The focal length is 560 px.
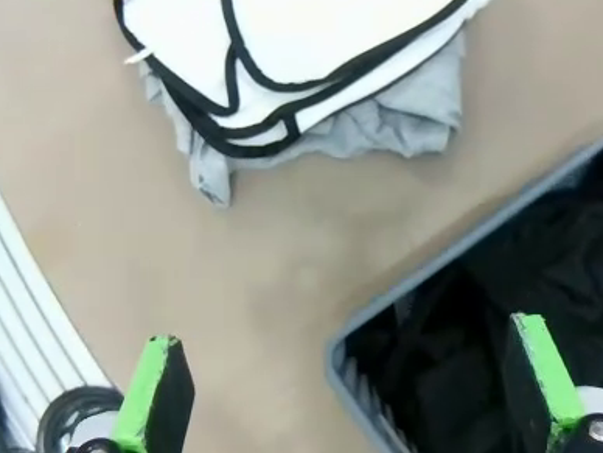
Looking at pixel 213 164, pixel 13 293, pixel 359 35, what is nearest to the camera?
pixel 359 35

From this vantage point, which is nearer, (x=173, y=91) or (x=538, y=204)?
(x=538, y=204)

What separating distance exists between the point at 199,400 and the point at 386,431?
17.9cm

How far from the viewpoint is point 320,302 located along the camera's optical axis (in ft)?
1.508

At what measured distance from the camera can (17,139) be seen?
1.586ft

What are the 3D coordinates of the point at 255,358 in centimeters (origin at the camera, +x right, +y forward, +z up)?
(-3.9, 46.1, -10.9)

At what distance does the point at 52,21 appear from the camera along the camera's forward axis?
1.598 feet

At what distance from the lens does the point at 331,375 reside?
0.332 m

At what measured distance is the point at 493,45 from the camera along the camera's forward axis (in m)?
0.460

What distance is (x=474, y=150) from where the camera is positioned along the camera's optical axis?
0.457m

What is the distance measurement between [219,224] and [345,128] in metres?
0.130

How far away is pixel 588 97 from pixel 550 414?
437 millimetres

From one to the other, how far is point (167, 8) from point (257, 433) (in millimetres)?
362

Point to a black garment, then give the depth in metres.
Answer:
(560,305), 0.325 metres

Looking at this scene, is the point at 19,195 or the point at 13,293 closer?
the point at 19,195

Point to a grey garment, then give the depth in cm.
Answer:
(395, 112), 43.2 cm

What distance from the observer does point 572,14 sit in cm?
45.6

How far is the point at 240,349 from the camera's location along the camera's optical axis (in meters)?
0.462

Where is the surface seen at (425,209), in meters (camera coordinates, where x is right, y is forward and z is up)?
(0.101, 0.457, 0.014)
